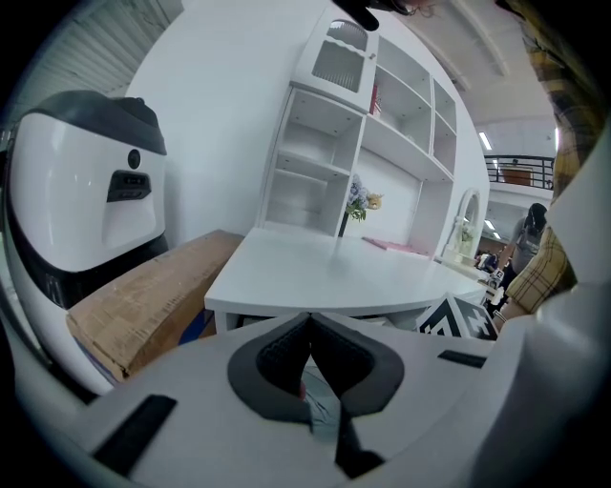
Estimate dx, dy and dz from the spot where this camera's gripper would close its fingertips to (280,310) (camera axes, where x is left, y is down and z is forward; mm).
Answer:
(34, 14, 24)

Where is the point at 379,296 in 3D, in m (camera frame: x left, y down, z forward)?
(-0.105, 0.078, 0.187)

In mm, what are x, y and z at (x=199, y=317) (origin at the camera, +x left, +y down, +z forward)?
(220, 155, 235)

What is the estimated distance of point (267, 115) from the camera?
0.536 metres

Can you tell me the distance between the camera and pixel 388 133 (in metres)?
0.475

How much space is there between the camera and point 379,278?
10.06 inches

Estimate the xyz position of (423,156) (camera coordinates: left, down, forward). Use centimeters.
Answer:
(-57.3, -42.3, 52.7)

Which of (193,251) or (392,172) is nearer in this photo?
(193,251)

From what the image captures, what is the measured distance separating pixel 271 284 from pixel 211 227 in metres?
0.639

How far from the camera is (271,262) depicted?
22.6cm

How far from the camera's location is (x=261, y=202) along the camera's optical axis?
1.424 ft

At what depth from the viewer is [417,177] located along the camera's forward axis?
2.571 ft

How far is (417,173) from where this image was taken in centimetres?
73.1

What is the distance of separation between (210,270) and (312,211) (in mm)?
535

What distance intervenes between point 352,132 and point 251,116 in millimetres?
470

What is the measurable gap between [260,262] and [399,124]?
1113 millimetres

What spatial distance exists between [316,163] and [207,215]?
0.556 m

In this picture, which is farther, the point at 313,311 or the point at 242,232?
the point at 242,232

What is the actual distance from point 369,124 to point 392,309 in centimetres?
65.3

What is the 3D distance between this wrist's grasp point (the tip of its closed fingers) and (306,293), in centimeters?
5.7

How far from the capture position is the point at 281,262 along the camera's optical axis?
0.769 feet

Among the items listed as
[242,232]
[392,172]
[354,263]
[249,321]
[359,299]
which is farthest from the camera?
[392,172]

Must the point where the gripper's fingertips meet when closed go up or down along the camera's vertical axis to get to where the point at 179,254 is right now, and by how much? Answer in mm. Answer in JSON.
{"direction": "up", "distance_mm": 24}

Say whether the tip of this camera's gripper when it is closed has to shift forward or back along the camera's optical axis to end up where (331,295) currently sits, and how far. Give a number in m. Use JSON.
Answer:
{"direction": "forward", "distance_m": 0.060}

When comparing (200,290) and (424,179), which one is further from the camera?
(424,179)

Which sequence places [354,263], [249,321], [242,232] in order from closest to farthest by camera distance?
[249,321] → [354,263] → [242,232]

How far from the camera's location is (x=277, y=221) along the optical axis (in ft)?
2.210
